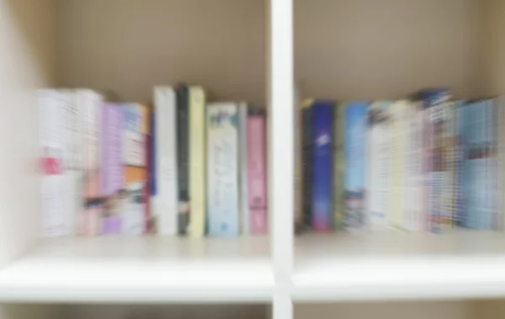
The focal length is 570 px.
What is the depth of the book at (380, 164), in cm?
95.4
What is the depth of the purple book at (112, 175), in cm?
92.9
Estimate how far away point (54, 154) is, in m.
0.909
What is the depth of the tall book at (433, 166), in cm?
96.5
